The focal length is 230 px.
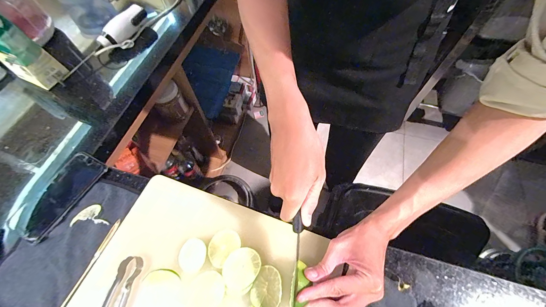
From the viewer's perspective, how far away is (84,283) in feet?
1.077

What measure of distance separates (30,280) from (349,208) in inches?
22.63

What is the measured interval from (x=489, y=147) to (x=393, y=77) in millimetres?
259

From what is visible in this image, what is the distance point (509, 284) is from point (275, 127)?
1.304 ft

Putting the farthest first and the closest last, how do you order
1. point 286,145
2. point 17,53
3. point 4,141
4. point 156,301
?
point 4,141 > point 17,53 > point 156,301 > point 286,145

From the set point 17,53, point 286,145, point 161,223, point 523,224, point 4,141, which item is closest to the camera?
point 286,145

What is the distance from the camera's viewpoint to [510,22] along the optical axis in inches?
38.33

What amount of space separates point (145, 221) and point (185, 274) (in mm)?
109

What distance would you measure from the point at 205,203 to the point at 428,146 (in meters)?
1.305

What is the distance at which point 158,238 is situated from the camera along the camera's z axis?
0.360 metres

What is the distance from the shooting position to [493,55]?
1031 millimetres

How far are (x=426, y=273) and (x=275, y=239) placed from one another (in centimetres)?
22.5

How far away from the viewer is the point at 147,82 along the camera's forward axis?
0.524 meters

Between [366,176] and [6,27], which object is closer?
[6,27]

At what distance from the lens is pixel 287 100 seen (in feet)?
0.898

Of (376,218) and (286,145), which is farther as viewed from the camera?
(376,218)

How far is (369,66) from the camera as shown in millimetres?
467

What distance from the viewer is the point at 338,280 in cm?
28.5

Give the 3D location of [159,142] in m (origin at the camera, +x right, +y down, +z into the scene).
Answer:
(-0.354, -0.033, 0.725)

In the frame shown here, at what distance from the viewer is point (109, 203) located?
0.383 m

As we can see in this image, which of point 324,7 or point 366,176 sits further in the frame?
point 366,176

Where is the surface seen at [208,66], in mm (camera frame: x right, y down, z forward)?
(-269, -363, 963)

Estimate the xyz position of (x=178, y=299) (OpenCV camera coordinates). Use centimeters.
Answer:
(-13.0, 20.1, 31.9)
